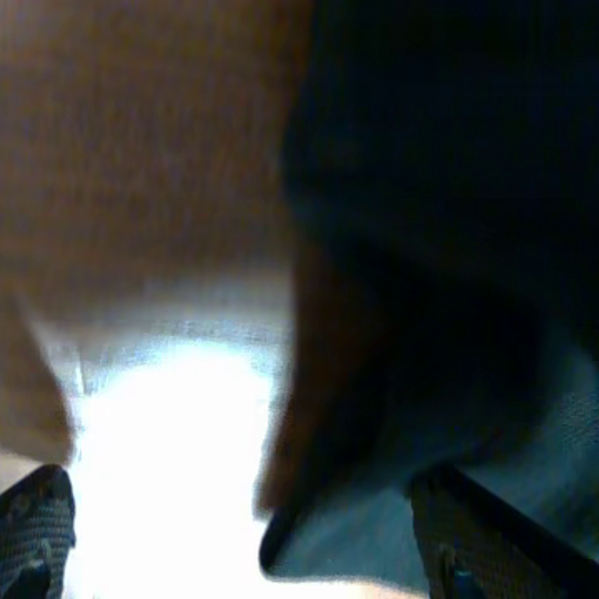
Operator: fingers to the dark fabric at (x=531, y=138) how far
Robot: 3.0in
